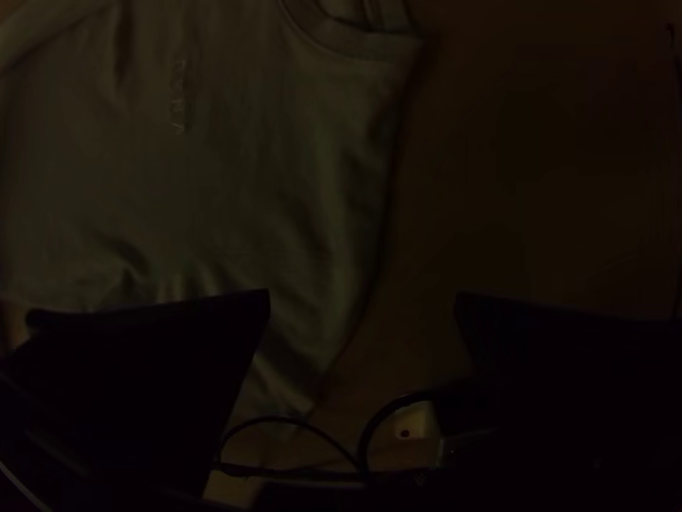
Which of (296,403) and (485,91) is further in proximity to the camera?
(296,403)

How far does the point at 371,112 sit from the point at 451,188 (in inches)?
2.75

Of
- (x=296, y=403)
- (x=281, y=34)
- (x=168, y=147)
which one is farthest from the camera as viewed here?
(x=296, y=403)

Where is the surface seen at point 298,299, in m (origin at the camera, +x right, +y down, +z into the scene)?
(-0.029, 0.030, 0.222)

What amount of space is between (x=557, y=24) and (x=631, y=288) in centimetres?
23.7

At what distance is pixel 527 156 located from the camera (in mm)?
187

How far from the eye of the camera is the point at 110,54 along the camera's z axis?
7.04 inches

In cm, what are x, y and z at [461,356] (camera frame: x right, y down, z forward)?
(9.0, 7.8, 22.8)

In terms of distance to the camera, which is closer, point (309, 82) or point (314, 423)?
point (309, 82)

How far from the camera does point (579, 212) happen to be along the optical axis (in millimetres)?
194

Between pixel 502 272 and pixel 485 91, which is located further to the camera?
pixel 502 272

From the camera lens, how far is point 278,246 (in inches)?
8.37

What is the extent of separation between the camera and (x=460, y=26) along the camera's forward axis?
0.544 feet

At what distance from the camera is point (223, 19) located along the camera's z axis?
172 mm

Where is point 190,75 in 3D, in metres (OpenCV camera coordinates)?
(-0.108, -0.122, 0.185)

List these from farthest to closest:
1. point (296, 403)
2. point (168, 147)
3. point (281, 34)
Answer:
point (296, 403) → point (168, 147) → point (281, 34)

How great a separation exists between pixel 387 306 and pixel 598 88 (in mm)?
235

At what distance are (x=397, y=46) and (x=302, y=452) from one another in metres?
0.34

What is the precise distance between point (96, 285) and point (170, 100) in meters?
0.18

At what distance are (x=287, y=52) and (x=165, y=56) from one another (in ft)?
0.32

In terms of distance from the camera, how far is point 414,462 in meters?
0.27

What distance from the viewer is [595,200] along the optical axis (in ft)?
0.62

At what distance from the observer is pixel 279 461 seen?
274 millimetres
